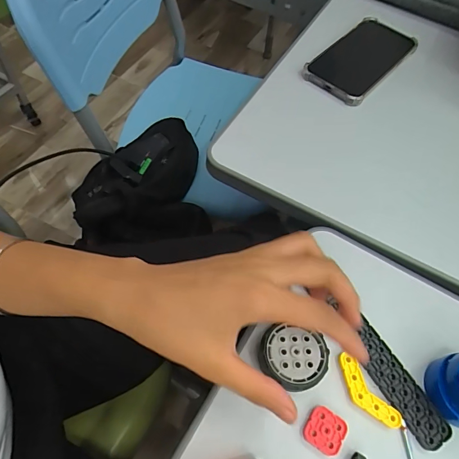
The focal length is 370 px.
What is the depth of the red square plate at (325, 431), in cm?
25.4
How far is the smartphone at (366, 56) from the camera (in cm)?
48.1
